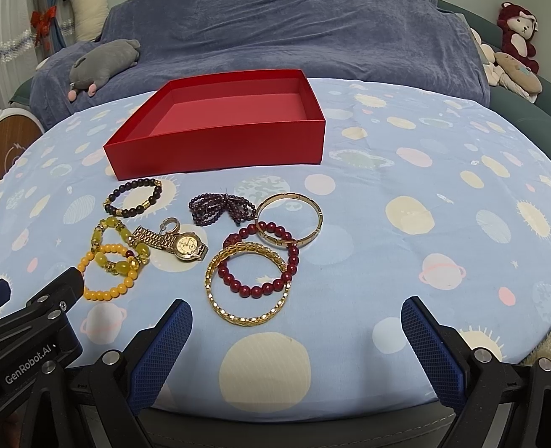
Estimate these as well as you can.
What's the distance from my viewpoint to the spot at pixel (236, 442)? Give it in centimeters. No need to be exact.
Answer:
10
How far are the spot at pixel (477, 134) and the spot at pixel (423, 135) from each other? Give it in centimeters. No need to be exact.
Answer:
15
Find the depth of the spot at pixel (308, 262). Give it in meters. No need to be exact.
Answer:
0.18
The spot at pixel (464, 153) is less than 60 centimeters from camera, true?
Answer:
Yes.
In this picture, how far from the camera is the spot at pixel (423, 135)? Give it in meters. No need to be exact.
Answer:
0.32
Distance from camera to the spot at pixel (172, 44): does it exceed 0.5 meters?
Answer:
Yes.
